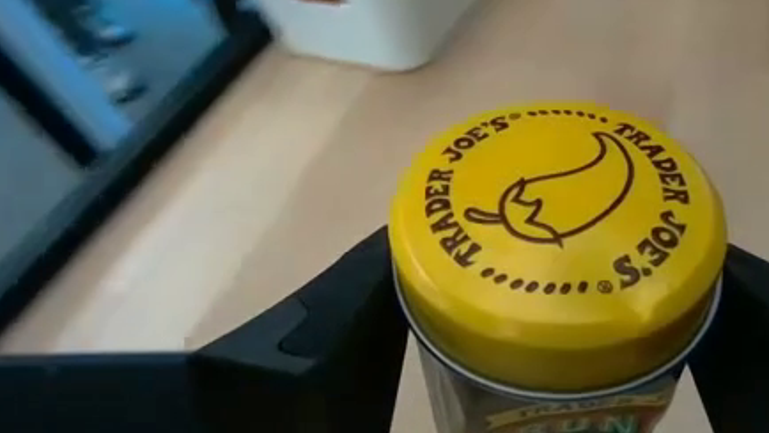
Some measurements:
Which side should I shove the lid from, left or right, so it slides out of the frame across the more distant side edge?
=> right
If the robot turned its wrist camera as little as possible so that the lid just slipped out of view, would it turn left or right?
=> left
